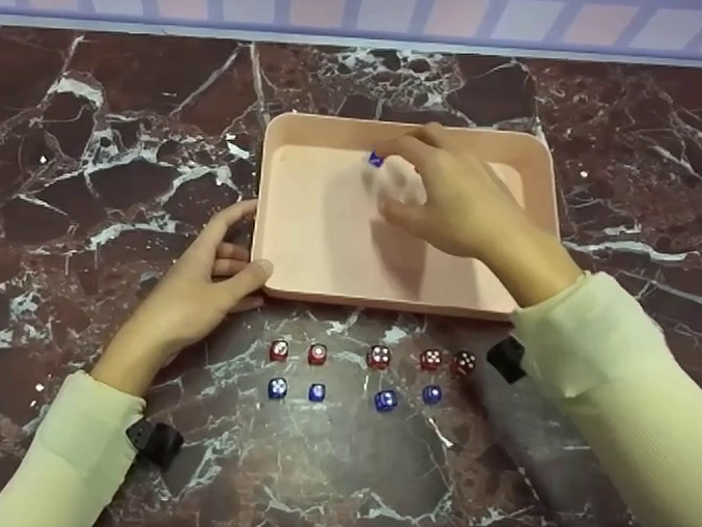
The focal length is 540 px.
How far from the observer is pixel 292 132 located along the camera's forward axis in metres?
0.563

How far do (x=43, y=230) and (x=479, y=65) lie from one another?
50.3 cm

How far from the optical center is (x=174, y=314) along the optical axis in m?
0.384

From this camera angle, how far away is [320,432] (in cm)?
46.1

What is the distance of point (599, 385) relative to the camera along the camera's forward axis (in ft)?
1.224

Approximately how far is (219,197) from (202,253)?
118mm

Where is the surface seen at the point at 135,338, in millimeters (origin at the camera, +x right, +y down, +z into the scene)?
(-153, 53, 366)

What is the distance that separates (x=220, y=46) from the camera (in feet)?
2.005

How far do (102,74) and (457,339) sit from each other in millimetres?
463

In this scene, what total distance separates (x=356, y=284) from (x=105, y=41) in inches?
15.57

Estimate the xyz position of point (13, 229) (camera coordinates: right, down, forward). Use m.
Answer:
(-0.327, -0.035, 0.483)

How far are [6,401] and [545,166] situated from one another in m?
0.534

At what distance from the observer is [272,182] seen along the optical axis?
1.801 feet

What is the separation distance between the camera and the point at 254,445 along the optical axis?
0.445 metres

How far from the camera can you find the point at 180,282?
15.87 inches

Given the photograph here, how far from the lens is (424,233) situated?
0.453m

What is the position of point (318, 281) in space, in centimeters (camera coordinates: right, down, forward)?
(-3.1, 1.7, 51.5)

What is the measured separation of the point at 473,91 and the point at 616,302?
13.17 inches
